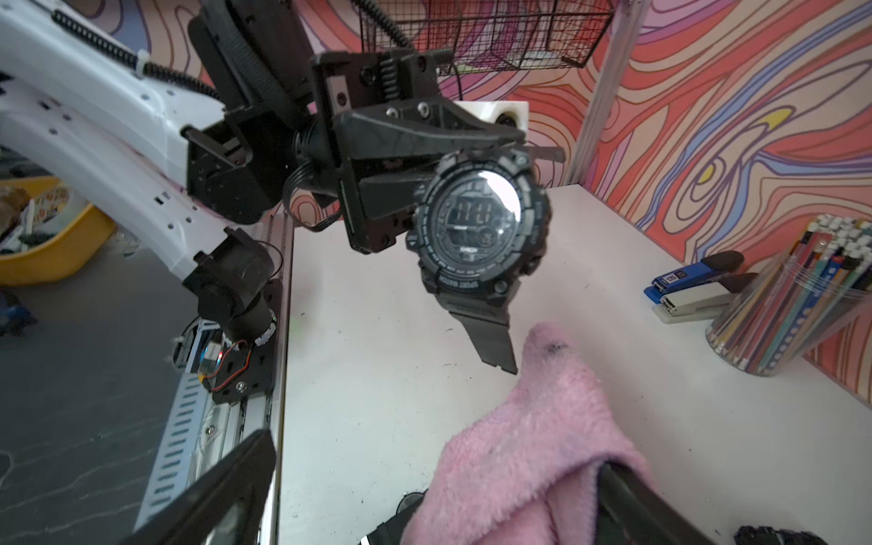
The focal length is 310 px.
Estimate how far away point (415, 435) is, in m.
0.357
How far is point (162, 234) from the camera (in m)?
0.317
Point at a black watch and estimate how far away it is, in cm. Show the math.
Position in the image: (483, 216)
Edge pixels: (406, 241), (537, 265)
Apparent span = √((537 - 406)² + (265 - 241)²) = 133 px
Physical span ≈ 5.2 cm
Distance from the camera = focal length × physical span / apparent span = 310 × 5.2 / 133 = 12.1 cm
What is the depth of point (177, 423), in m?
0.361
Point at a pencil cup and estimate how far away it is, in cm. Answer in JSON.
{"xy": [770, 326], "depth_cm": 37.8}
